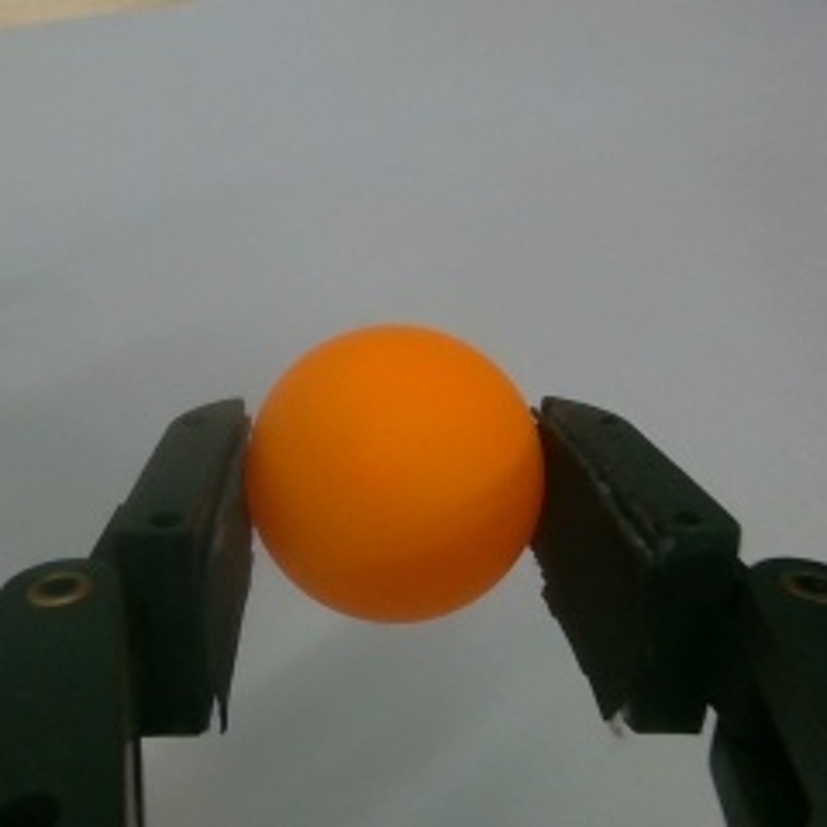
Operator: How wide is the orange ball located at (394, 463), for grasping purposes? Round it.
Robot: Close to 3 cm.
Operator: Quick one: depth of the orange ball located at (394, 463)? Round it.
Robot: It's 8 cm away.
